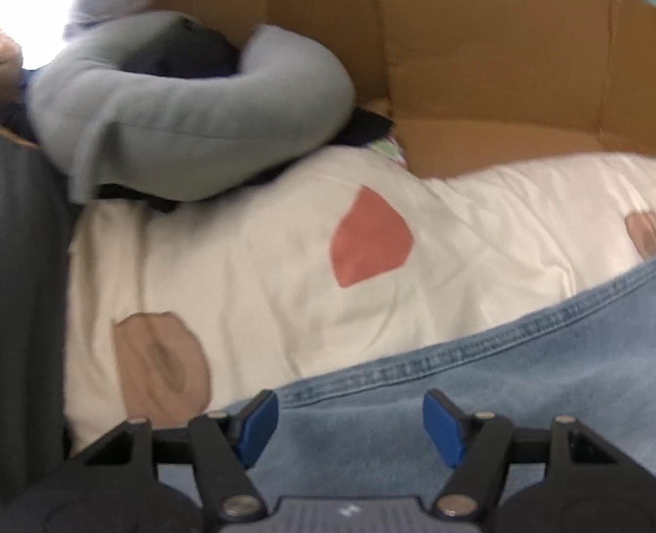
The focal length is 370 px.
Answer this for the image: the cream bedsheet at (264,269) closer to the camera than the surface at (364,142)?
yes

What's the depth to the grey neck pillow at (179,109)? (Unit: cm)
Roughly 20.6 cm from the viewpoint.

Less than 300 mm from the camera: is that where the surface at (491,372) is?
yes

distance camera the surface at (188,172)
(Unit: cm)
23.2 cm or so.

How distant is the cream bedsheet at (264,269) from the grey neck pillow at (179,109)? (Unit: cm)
It's about 11.8 cm.

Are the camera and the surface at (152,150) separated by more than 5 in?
yes

